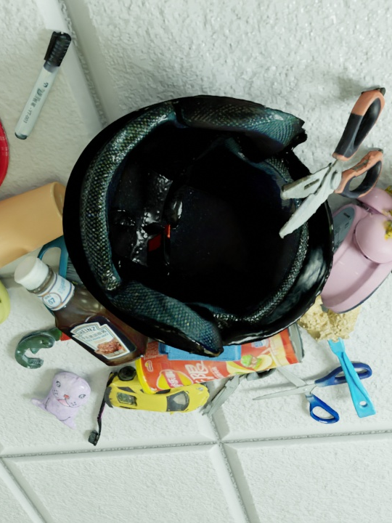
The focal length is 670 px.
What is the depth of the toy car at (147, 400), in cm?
98.0
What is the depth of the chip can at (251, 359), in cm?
88.5
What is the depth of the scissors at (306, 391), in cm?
94.0
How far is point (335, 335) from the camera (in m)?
0.844
